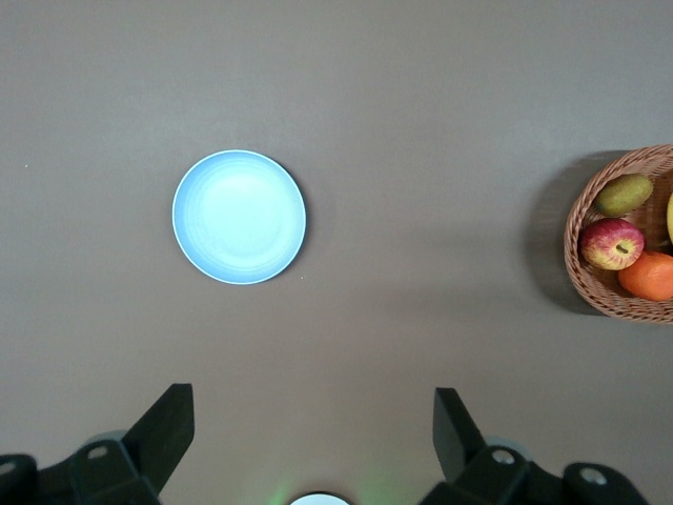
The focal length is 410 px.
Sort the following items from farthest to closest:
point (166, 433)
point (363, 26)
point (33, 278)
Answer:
point (33, 278), point (363, 26), point (166, 433)

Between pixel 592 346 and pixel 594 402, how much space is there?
0.099 metres

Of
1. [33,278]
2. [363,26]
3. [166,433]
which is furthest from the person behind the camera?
[33,278]

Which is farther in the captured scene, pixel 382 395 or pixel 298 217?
pixel 382 395

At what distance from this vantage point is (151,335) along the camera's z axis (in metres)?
0.665

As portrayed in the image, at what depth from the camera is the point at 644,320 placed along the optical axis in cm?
57.4

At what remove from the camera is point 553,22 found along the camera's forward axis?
1.850ft

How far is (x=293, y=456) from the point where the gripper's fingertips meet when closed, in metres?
0.610

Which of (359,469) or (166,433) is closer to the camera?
(166,433)

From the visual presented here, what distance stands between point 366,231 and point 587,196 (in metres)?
0.306

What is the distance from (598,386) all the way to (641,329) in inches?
4.47

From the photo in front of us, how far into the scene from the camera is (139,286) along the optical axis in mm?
649

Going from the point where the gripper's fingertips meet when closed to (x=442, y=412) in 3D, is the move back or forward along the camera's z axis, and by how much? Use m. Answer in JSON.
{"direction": "back", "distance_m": 0.027}

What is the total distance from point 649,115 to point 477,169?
0.254m

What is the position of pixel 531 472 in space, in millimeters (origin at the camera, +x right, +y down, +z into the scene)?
(48, 54, 101)

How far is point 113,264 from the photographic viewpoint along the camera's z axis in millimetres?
643

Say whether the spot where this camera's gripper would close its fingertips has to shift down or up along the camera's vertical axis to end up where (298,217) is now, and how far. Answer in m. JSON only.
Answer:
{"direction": "up", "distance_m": 0.121}

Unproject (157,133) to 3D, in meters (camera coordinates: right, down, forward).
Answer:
(-0.272, -0.185, 0.604)

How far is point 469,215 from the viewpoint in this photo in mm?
616

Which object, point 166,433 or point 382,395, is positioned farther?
point 382,395

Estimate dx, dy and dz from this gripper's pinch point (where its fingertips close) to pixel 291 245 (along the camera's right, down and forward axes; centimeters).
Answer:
(-6.2, -7.9, 44.7)

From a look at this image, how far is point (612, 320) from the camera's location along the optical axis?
641 mm

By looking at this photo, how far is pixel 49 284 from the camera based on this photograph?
652mm

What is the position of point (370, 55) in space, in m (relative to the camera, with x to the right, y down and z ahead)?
(0.044, -0.287, 0.577)

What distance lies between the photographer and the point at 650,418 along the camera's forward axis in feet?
2.199

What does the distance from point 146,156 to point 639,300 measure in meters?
0.759

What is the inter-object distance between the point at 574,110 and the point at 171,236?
629mm
